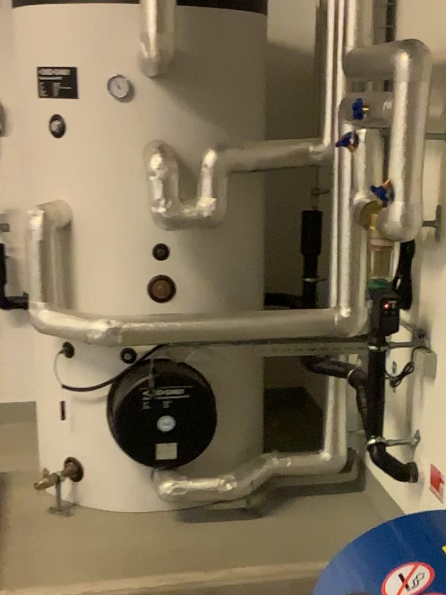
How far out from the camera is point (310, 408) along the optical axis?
187 inches

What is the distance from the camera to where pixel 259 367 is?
407cm

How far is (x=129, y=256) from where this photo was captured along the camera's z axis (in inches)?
145

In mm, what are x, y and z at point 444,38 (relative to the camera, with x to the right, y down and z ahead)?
(681, -793, 3034)

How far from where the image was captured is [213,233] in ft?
12.3

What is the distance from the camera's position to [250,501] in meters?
3.92

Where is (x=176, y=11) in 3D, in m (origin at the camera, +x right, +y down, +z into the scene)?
(-0.17, -1.03, 3.61)

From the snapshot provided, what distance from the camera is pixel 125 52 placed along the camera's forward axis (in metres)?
3.49

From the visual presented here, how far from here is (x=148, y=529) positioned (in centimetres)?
372

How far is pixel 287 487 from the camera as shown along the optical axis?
13.2ft

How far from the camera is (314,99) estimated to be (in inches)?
189

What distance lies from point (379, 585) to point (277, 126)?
3.91m

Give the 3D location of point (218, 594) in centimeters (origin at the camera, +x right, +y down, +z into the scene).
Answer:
(-2, 94, 309)
